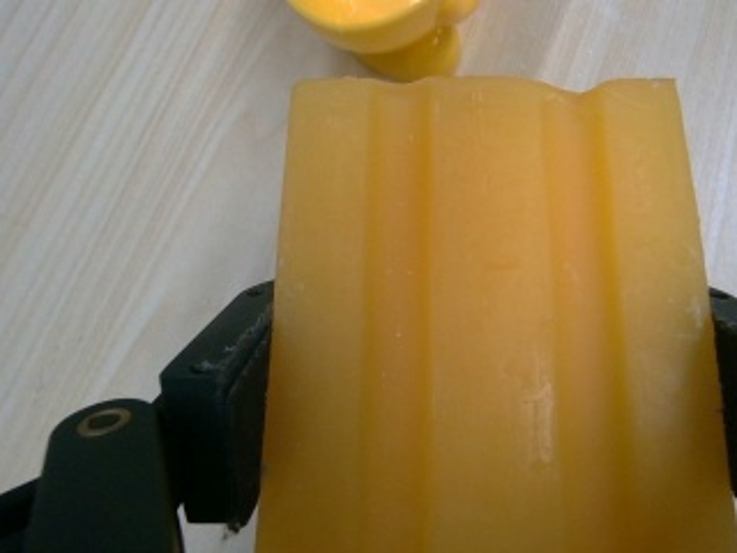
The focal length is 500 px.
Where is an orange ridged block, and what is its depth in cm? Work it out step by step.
Location: (494, 420)
Edges: (275, 315), (708, 315)
Apparent size = 708 - 275 = 433 px
Real size: about 6.6 cm
Depth = focal length * real size / apparent size = 500 * 6.6 / 433 = 7.6 cm
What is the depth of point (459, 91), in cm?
8.2
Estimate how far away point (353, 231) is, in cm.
7.9
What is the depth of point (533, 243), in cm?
7.7
